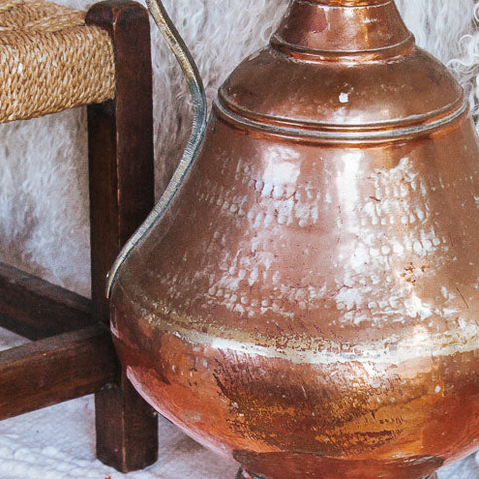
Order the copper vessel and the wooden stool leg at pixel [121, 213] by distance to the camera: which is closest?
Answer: copper vessel
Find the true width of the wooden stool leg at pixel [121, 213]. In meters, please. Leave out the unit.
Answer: 0.04
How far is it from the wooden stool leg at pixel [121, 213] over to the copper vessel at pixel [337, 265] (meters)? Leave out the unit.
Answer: 0.27
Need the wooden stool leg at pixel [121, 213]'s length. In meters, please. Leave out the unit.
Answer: 0.31
